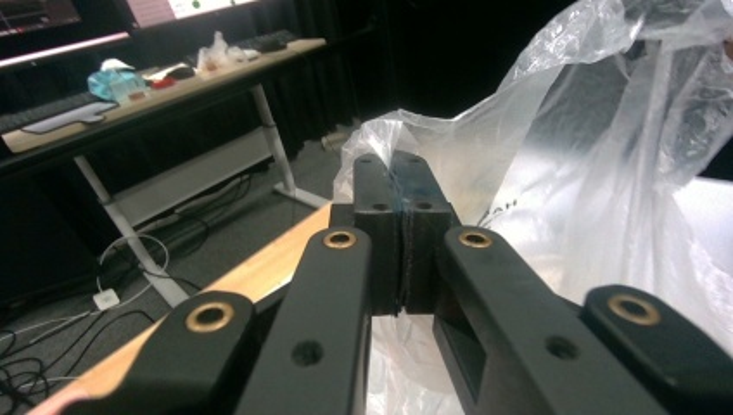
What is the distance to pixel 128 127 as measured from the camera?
2.998 feet

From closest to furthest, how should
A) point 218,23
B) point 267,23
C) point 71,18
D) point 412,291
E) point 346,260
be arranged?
point 346,260
point 412,291
point 71,18
point 218,23
point 267,23

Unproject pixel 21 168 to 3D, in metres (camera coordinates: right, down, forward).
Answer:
(-0.727, -0.084, 0.784)

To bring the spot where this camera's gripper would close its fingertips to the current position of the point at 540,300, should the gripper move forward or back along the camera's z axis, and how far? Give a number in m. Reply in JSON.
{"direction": "back", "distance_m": 0.046}

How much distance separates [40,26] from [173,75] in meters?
0.39

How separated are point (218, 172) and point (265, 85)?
54.8cm

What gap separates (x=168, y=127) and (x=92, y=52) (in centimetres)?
34.2

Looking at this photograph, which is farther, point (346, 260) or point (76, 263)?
point (76, 263)

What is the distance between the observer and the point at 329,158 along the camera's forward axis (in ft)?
7.42

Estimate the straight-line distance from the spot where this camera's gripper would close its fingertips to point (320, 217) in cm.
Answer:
45.6

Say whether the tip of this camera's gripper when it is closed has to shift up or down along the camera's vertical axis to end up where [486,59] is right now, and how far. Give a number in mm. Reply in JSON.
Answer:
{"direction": "up", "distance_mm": 528}

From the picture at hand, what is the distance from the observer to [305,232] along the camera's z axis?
530 millimetres

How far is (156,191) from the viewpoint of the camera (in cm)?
152.4

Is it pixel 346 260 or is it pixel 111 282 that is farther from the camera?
pixel 111 282

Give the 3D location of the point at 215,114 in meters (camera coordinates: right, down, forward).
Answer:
(-0.664, -0.408, 1.634)

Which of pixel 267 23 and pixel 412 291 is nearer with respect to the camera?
pixel 412 291

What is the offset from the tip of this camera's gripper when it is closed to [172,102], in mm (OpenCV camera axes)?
(-515, -271, 869)

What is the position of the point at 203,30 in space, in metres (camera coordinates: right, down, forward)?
(-0.639, -0.694, 1.452)

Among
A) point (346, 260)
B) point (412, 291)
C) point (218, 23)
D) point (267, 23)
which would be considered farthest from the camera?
point (267, 23)

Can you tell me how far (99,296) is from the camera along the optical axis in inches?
57.25

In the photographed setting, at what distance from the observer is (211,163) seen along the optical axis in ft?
5.48

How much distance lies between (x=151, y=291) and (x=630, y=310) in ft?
5.73

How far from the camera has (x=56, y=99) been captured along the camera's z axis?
1.26 meters

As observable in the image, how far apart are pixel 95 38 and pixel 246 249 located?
0.92m

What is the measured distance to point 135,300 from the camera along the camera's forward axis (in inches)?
58.43

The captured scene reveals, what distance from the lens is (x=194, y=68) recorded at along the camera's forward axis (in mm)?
1325

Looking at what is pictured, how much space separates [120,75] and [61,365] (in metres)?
1.00
